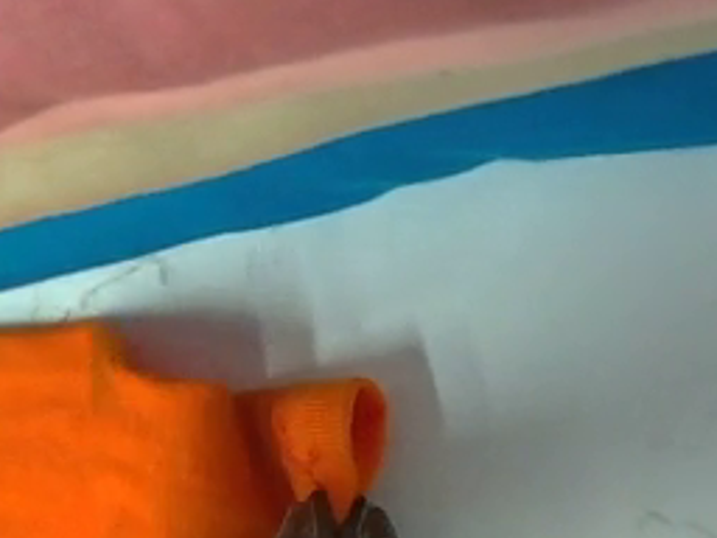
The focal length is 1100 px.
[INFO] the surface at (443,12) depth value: 7 cm.
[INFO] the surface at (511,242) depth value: 14 cm.
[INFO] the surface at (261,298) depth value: 15 cm.
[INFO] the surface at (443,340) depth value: 14 cm.
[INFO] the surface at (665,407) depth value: 14 cm.
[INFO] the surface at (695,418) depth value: 13 cm.
